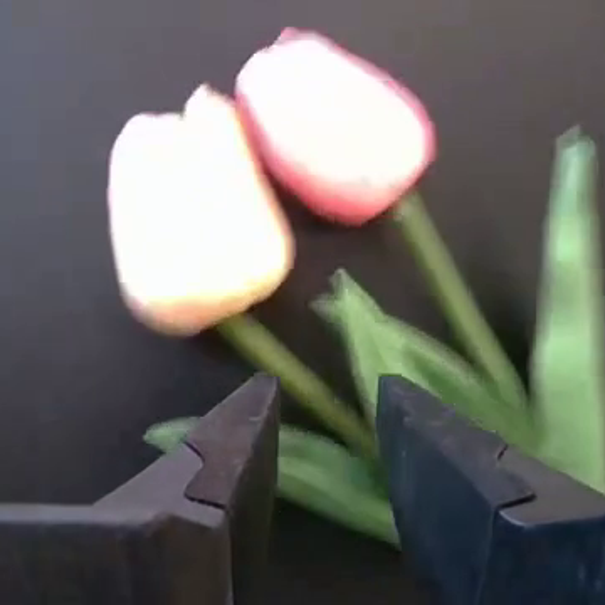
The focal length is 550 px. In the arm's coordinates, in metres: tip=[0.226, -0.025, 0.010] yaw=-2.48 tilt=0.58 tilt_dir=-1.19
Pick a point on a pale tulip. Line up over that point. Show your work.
Pale tulip: at (197, 220)
Going straight down, the gripper lands at: (311, 405)
Error right in the image ≈ -0.028 m
Error up in the image ≈ 0.038 m
Image right, in the arm's axes = (cos(yaw), sin(yaw)) = (cos(-2.48), sin(-2.48)) = (-0.789, -0.614)
Image up, in the arm's axes = (-sin(yaw), cos(yaw)) = (0.614, -0.789)
Move = error right · image right + error up · image up = -0.028 · (-0.789, -0.614) + 0.038 · (0.614, -0.789) = (0.045, -0.013) m
Goal = tip + move = (0.226, -0.025) + (0.045, -0.013) = (0.271, -0.038) m
Length of the move = √(0.045² + (-0.013)²) = 0.047 m
Lined up before the move (within 0.02 m)? 0.047 ≥ 0.02, so no
